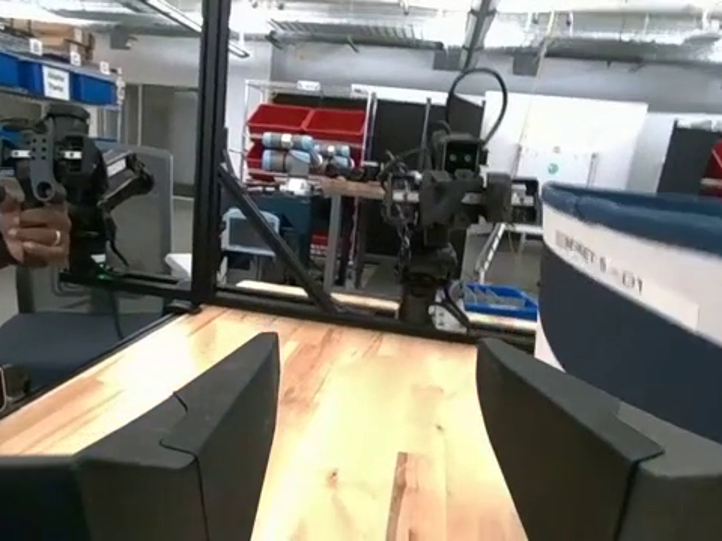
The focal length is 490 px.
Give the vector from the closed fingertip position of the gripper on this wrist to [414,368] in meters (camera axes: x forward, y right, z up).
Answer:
(0.546, 0.066, -0.113)

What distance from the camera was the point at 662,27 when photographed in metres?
4.304

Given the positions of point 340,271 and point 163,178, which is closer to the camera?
point 163,178

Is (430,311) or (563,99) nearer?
(430,311)

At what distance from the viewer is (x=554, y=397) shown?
0.077 meters

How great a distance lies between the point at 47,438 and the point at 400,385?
37.6cm

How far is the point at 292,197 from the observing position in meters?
2.513

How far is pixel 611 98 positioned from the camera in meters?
4.534

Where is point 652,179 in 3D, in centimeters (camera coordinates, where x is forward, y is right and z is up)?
(453.5, 262.6, 82.5)

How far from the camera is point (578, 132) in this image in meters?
4.540

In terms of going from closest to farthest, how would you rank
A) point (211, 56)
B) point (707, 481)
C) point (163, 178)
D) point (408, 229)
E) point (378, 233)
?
point (707, 481), point (408, 229), point (211, 56), point (163, 178), point (378, 233)

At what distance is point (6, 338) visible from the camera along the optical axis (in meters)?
1.271

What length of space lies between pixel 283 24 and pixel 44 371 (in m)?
4.285

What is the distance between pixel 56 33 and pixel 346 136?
2184 millimetres

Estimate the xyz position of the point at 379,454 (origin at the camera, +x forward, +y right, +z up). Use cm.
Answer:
(45.1, 1.7, -17.1)

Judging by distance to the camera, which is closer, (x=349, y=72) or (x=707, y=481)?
(x=707, y=481)

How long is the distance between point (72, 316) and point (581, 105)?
4.511m

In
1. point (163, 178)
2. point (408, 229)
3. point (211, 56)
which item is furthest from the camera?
point (163, 178)

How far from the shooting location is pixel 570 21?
14.381ft

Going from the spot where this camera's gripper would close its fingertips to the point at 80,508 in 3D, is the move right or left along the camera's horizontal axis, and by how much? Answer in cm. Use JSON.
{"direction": "left", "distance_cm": 2.5}

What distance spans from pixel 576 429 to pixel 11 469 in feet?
0.224

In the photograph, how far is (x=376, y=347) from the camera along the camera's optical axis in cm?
71.3

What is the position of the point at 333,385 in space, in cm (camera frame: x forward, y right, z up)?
(58.2, -3.4, -13.8)

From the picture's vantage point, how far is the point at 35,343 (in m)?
1.253

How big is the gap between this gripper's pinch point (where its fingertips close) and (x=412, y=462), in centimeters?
37.4

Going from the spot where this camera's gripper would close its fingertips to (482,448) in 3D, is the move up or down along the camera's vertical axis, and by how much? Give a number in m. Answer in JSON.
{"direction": "down", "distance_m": 0.156}

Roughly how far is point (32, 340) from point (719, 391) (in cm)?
151.7
